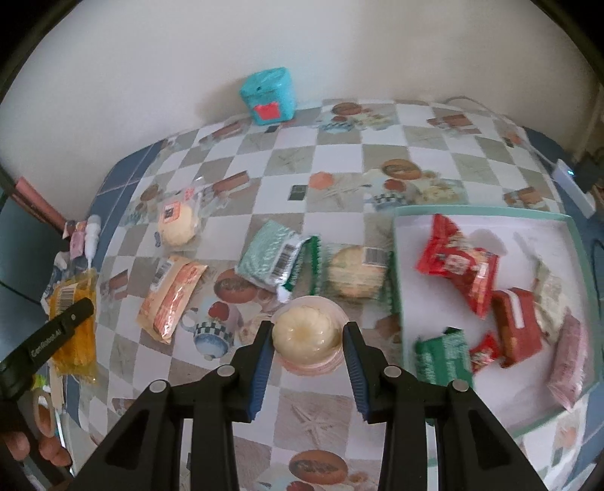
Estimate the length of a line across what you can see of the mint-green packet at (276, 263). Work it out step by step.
Real span ≈ 6.1 cm
Endpoints: (262, 287), (296, 232)
Span in pixels = √((296 - 262)² + (287 - 232)²) = 65 px
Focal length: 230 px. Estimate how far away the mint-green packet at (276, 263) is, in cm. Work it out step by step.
Distance from the camera = focal length · real span / span in pixels = 230 · 6.1 / 65 = 21.6 cm
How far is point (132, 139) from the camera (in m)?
0.442
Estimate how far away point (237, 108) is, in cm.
39.3
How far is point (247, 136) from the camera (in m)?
0.356
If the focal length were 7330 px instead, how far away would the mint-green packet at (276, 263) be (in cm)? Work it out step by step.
Distance from the camera = focal length · real span / span in pixels = 7330 · 6.1 / 65 = 687.9 cm
